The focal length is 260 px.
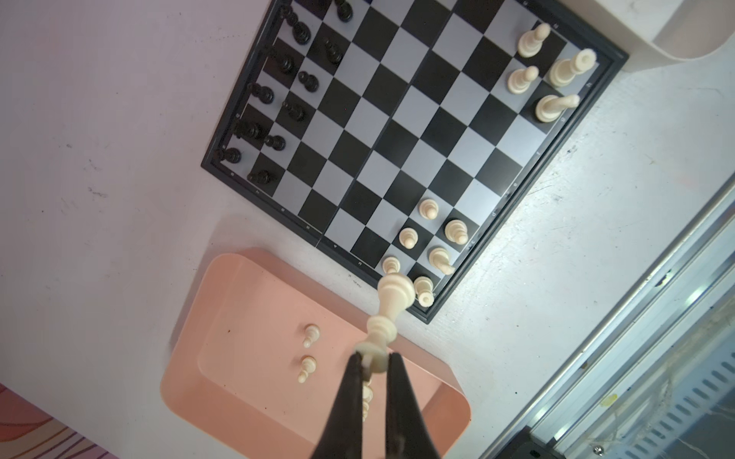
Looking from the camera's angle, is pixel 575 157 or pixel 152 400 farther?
pixel 152 400

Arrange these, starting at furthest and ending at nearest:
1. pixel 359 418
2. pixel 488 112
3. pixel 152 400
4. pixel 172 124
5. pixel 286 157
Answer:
pixel 152 400, pixel 172 124, pixel 286 157, pixel 488 112, pixel 359 418

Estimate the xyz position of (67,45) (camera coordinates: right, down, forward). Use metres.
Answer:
(-0.291, -0.164, 0.248)

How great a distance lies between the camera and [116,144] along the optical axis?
0.26 metres

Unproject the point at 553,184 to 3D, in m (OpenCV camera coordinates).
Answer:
(0.163, -0.035, 0.226)

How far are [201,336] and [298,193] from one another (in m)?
0.19

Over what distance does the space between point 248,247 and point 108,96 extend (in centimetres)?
19.3

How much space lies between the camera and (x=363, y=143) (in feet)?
0.71

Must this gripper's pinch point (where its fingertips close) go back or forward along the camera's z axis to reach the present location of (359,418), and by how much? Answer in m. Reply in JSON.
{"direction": "back", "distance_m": 0.028}

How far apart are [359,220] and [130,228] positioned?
256 millimetres

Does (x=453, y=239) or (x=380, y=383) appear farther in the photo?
(x=380, y=383)

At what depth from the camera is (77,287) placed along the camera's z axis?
30.0 centimetres

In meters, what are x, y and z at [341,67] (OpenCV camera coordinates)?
(-0.022, -0.120, 0.206)

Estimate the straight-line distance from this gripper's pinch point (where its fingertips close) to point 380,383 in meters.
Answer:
0.21

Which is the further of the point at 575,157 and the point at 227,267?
the point at 227,267

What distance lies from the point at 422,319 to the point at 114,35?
38.2cm

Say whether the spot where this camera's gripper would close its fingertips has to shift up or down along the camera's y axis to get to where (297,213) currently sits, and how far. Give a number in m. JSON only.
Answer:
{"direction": "up", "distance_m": 0.062}

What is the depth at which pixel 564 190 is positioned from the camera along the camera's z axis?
226 mm

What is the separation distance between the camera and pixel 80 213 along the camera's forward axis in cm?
28.1

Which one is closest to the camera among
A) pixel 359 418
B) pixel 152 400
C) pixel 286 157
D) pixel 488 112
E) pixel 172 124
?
pixel 359 418

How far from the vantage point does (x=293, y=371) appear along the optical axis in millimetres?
287

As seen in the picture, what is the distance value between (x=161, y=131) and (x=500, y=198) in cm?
32.5

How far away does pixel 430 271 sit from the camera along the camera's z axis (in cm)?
23.1

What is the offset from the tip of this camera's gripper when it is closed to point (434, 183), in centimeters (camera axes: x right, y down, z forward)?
(5.6, -8.5, 12.2)

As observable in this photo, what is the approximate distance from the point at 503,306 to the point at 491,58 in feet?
0.67

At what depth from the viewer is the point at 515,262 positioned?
0.24 metres

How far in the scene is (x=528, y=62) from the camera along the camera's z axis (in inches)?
7.59
